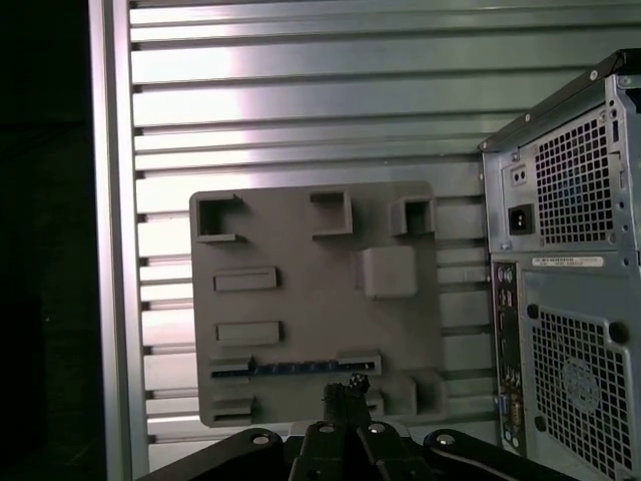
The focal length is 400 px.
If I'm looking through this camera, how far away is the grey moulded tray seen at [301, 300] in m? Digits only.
0.352

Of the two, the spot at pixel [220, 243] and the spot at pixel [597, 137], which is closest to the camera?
spot at pixel [597, 137]

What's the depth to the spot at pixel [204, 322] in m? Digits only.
0.348

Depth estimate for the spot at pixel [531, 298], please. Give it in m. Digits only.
0.291

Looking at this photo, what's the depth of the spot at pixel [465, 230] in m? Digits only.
0.365

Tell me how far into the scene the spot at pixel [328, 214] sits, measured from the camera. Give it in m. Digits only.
0.355

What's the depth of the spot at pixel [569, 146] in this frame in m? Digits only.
0.265

